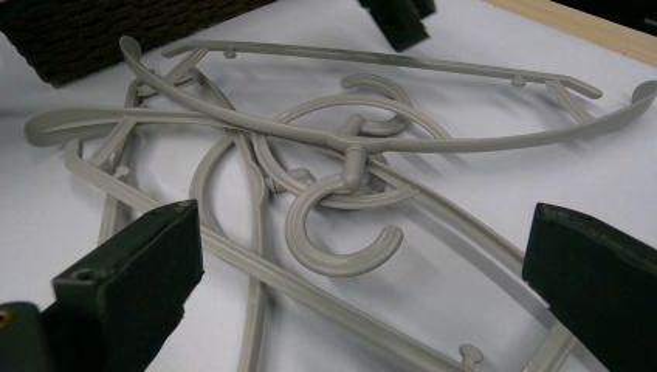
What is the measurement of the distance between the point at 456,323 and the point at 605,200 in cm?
13.2

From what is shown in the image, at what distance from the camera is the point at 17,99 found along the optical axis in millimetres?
313

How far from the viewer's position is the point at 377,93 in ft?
0.945

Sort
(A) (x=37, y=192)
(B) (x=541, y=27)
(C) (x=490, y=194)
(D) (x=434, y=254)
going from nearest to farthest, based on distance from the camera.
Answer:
(D) (x=434, y=254), (C) (x=490, y=194), (A) (x=37, y=192), (B) (x=541, y=27)

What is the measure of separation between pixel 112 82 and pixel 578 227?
0.375 m

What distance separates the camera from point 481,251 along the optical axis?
7.77 inches

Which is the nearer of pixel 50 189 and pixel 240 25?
pixel 50 189

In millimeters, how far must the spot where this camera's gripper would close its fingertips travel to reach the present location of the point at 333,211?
108

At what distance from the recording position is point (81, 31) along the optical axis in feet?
0.993

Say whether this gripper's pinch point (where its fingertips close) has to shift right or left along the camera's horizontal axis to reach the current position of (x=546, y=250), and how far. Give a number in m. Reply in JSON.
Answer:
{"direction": "right", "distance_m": 0.043}

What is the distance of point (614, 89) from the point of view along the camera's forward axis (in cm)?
27.5

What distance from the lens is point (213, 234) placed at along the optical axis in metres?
0.189

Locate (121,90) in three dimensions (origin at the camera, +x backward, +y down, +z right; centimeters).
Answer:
(-31.2, -8.9, -19.3)

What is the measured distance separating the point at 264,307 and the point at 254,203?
0.068 metres

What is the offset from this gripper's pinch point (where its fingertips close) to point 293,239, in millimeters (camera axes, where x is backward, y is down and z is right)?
(-77, 24, -28)

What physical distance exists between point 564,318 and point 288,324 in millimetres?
134

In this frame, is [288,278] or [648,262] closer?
[648,262]

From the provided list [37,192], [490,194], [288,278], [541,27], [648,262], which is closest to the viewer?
[648,262]

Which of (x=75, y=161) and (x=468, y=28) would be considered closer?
(x=75, y=161)

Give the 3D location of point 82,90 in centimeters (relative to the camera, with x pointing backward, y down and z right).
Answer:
(-31.5, -9.0, -23.1)

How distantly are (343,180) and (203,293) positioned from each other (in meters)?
0.105

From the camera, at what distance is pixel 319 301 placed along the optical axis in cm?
16.7

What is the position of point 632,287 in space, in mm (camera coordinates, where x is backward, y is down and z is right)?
(-61, 19, 55)

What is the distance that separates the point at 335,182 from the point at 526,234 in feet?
0.392

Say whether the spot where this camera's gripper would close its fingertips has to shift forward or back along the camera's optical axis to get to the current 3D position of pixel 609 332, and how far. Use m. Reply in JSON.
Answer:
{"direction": "back", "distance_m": 0.046}

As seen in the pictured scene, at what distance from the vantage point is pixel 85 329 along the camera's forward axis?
0.055 m

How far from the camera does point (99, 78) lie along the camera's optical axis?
325 mm
